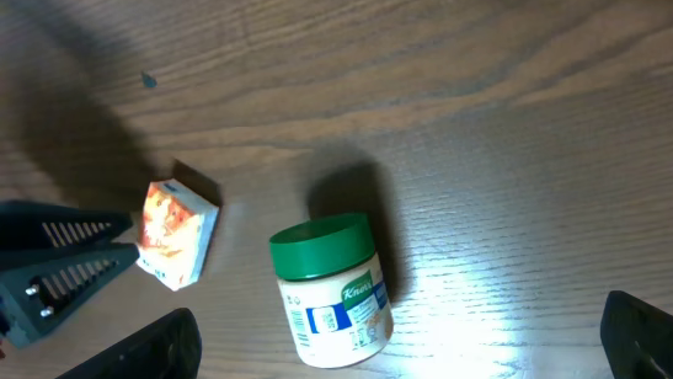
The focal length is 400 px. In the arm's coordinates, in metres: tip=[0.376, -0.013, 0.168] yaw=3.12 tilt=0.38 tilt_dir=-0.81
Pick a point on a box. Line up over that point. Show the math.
Box: pixel (175, 236)
Going straight down, the gripper lands at: (464, 200)
Error right in the picture ≈ -0.211 m
Error up in the picture ≈ -0.036 m
Picture right, in the arm's axes = (cos(yaw), sin(yaw)) = (cos(3.12), sin(3.12)) = (-1.000, 0.022)
Picture up, in the arm's axes = (-sin(yaw), cos(yaw)) = (-0.022, -1.000)
Move = error right * picture right + error up * picture up = -0.211 * (-1.000, 0.022) + (-0.036) * (-0.022, -1.000) = (0.212, 0.031) m
New position = tip + move = (0.376, -0.013) + (0.212, 0.031) = (0.588, 0.018) m
Length of the move = sqrt(0.212^2 + 0.031^2) = 0.214 m
Lined up already (within 0.02 m)? 0.214 >= 0.02, so no
